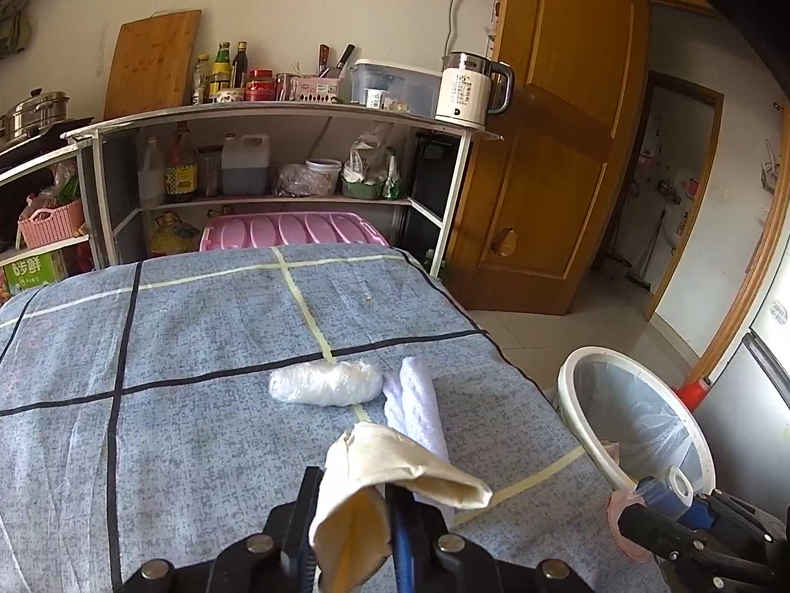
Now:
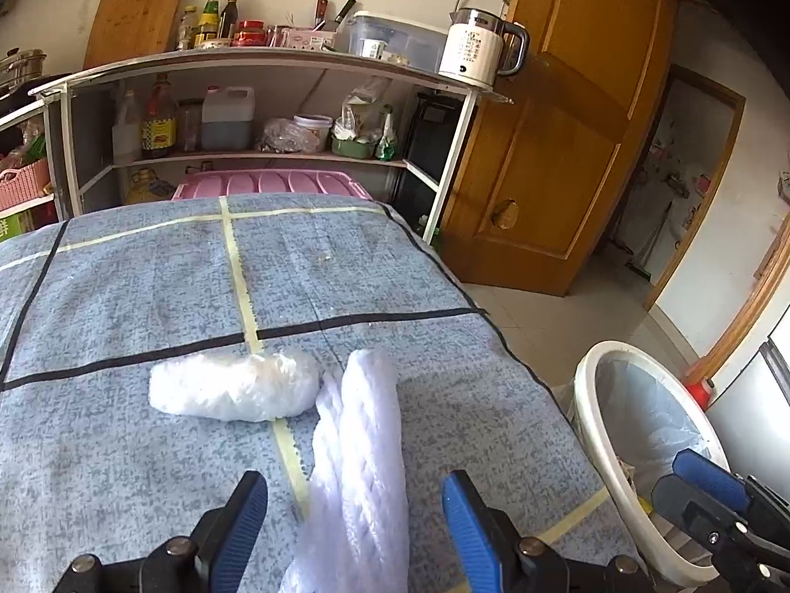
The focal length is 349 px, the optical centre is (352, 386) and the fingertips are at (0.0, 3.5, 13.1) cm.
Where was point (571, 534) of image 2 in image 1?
[557, 475]
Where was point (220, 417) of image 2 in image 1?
[320, 403]
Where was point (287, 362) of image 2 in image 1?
[365, 366]
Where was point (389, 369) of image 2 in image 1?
[426, 370]
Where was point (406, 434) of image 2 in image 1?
[439, 410]
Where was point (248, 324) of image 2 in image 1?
[323, 346]
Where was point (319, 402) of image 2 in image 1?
[385, 390]
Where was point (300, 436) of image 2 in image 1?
[372, 414]
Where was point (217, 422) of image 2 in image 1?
[317, 407]
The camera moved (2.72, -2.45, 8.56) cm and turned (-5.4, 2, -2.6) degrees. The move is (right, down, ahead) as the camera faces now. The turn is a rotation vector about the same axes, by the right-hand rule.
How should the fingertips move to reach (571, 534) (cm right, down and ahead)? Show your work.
Match in image 1: (557, 475)
Lens distortion: too large to triangulate
Depth by eye ≈ 13.6 cm
Right of the camera ≈ 10.8 cm
Down from the camera ≈ 7.3 cm
Offset = (right, down, depth) - fingertips = (10.8, 7.3, 13.6) - (0.0, 3.5, 13.1) = (10.8, 3.8, 0.5) cm
Would the fingertips close on that exact spot? no
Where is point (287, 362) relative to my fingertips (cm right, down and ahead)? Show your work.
Match in image 1: (365, 366)
Lens distortion: small
Without the rotation = (365, 366) rotated by (5.4, -2, 2.6) degrees = (355, 333)
Parallax in x = 355 - 287 = 68 px
Pixels from centre = 355 - 352 = 3 px
Depth = (focal length · move right - pixels from centre · move ahead) / parallax = (349 · 2.72 - 3 · 8.56) / 68 = (949.28 - 25.68) / 68 = 923.6 / 68 = 13.6 cm
Right of the camera = (x - centre x) · depth / focal length = (287 - 352) · 13.6 / 349 = -2.5 cm
Down from the camera = (y - centre y) · depth / focal length = (362 - 386) · 13.6 / 349 = -0.9 cm
Offset = (right, down, depth) - fingertips = (-2.5, -0.9, 13.6) - (0.0, 3.5, 13.1) = (-2.5, -4.4, 0.5) cm
Would the fingertips close on that exact spot? no
